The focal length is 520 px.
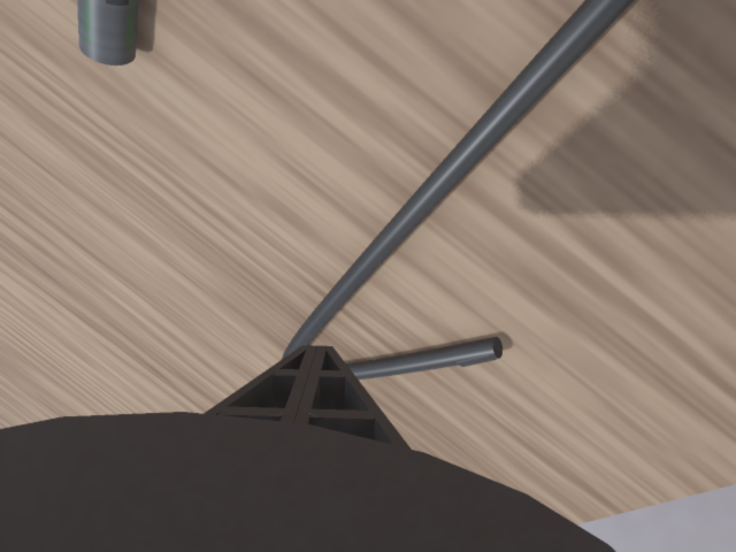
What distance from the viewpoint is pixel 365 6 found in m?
0.114

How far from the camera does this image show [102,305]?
258mm

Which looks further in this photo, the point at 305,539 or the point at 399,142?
the point at 399,142

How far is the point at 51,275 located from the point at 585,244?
0.844ft

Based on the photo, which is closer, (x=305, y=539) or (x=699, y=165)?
(x=305, y=539)

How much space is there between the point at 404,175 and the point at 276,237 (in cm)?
5.6

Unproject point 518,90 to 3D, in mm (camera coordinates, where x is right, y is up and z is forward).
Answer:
(30, 37, 104)

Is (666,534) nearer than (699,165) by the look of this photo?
No

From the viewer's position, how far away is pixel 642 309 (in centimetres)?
12.7

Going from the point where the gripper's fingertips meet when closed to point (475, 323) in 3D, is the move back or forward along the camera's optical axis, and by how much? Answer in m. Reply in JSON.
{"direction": "forward", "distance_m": 0.052}

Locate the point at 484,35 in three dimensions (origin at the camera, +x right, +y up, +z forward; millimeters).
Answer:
(24, 50, 106)

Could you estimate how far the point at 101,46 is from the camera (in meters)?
0.137

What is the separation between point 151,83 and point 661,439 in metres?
0.184

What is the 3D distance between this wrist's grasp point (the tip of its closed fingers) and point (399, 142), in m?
0.061

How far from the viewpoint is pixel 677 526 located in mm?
522

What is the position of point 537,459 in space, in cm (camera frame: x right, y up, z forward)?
(5.9, -6.4, 17.9)

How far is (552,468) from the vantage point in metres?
0.178

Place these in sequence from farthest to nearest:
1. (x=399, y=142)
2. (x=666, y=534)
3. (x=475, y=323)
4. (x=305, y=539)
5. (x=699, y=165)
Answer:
(x=666, y=534)
(x=475, y=323)
(x=399, y=142)
(x=699, y=165)
(x=305, y=539)

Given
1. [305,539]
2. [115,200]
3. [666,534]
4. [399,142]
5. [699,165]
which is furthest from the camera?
[666,534]

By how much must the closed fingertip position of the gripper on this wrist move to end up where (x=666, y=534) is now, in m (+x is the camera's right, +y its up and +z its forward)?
(0.315, -0.247, 0.425)

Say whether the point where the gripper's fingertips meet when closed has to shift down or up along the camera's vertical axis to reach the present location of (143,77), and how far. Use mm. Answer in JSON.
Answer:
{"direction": "up", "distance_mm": 77}

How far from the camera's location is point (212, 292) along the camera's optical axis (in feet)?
0.681

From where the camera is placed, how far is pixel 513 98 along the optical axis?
10.5 centimetres

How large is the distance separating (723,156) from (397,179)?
0.071 m

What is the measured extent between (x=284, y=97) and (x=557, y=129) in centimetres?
7.0

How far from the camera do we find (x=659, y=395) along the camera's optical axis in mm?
140

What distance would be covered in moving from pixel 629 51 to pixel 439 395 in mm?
122
